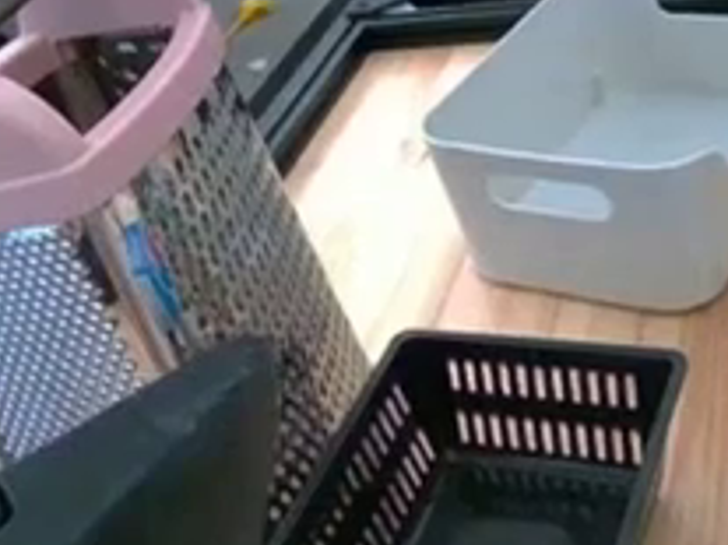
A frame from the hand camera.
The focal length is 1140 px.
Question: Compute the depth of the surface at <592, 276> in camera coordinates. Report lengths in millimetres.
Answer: 493

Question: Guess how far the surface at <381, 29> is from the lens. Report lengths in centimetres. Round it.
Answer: 78

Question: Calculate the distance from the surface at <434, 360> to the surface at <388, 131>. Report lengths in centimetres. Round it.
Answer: 28

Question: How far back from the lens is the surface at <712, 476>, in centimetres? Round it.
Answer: 41

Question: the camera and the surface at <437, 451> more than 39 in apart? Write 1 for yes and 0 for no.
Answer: 0

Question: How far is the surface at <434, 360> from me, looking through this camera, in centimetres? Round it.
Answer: 43

